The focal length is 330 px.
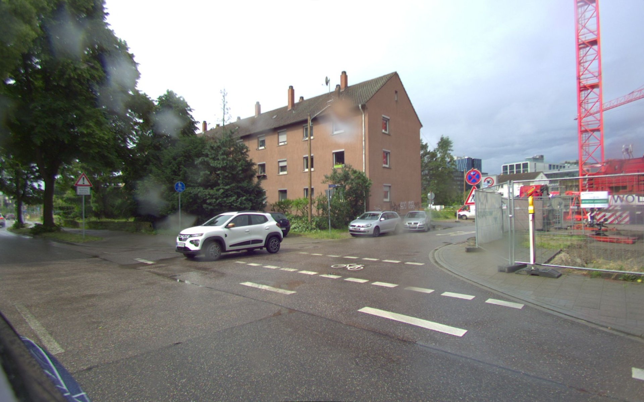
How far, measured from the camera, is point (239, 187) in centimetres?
2264

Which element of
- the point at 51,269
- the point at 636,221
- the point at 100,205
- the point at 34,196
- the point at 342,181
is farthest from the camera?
the point at 100,205

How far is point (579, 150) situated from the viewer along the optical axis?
34991 millimetres

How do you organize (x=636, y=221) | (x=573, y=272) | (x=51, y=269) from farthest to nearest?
(x=636, y=221)
(x=51, y=269)
(x=573, y=272)

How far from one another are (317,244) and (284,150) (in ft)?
60.6

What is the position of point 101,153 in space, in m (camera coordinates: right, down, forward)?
(-15.35, -3.20, 23.88)

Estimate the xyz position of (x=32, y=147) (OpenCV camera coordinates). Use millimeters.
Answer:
(-22795, -4052, 26769)

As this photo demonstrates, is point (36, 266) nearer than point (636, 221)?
Yes

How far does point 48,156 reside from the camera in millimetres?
23665

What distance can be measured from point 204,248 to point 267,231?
94.2 inches

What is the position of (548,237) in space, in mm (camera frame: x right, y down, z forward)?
(10623, 1678, 15370)

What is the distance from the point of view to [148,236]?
18833mm

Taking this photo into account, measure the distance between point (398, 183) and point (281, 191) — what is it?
36.3 feet

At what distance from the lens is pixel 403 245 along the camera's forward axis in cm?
1338

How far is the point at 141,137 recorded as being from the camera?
90.7 ft

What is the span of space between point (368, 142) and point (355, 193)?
13.7 feet

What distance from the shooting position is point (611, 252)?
12.5 m

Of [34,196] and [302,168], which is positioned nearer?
[302,168]

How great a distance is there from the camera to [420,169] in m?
32.2

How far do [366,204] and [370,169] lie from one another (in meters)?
2.63

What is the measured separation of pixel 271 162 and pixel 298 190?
15.5ft

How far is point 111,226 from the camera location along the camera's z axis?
2519 cm

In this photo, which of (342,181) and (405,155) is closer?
(342,181)
